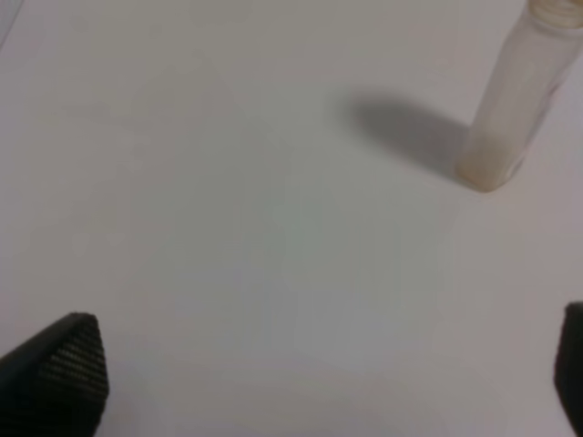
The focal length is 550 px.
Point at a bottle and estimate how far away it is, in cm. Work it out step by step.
Pixel: (515, 101)
Edges: (492, 74), (550, 106)
Apparent size = sqrt((550 - 492)^2 + (106 - 74)^2) = 66 px
Real size ≈ 4.1 cm
Distance from the camera = focal length * real size / apparent size = 550 * 4.1 / 66 = 34.2 cm
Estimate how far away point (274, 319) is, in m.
0.323
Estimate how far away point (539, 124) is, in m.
0.361
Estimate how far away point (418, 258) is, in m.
0.353
